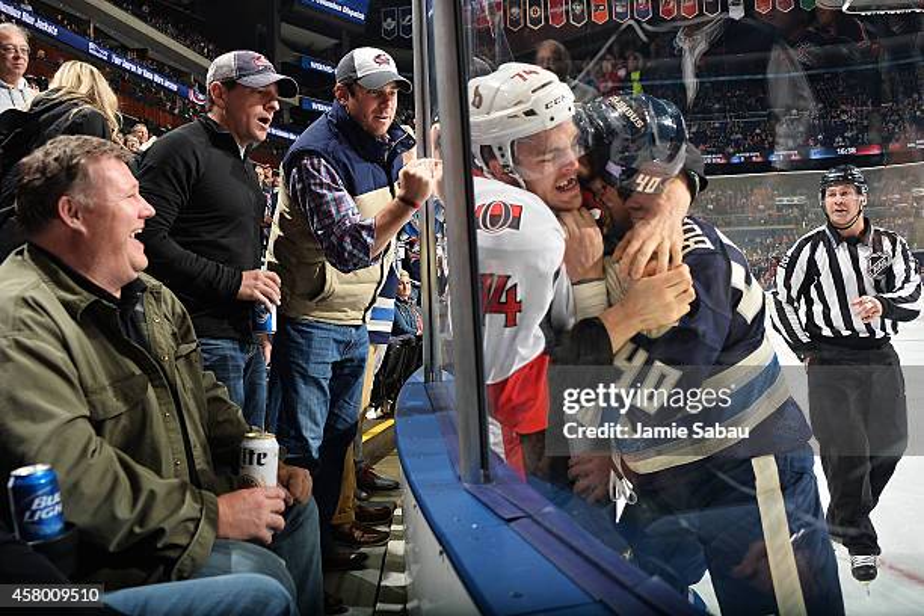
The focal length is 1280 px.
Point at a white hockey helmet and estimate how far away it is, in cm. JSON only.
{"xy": [514, 109], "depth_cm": 270.0}
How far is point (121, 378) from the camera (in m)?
2.889
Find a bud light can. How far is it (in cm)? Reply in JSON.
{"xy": [35, 503], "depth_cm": 244.3}
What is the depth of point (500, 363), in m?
2.818
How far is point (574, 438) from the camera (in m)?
2.664
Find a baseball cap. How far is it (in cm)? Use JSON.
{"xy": [249, 73], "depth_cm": 417.5}
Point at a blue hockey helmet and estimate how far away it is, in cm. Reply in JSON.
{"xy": [633, 141], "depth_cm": 260.6}
